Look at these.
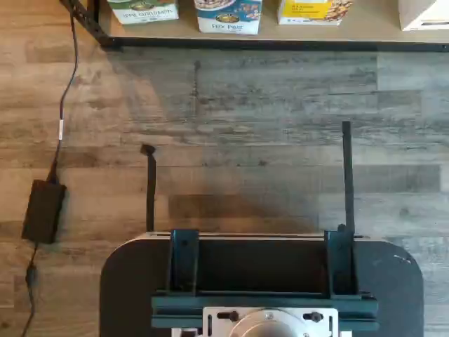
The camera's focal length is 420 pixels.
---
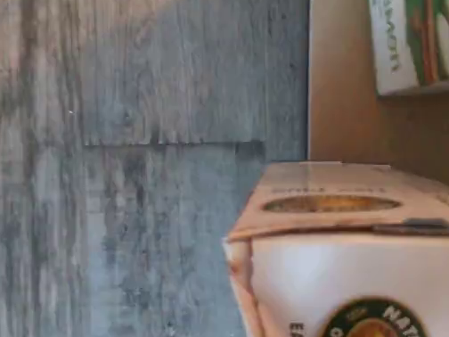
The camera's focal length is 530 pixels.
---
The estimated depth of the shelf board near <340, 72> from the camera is 11.8 inches.
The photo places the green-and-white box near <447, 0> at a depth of 6.9 inches.
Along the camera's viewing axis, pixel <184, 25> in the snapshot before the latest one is 36.1 inches out.
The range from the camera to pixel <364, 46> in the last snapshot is 11.7 inches.
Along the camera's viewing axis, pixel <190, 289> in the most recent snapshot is 15.6 inches out.
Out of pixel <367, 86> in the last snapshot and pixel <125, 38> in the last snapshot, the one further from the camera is pixel <125, 38> in the last snapshot.
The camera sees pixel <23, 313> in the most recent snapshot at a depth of 16.0 inches.
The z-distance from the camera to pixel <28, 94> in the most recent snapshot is 15.6 inches.
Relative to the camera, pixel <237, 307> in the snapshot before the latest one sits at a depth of 23.2 inches.
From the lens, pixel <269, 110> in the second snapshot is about 15.1 inches away.
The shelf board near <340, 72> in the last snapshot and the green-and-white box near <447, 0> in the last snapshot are 4.9 inches apart.
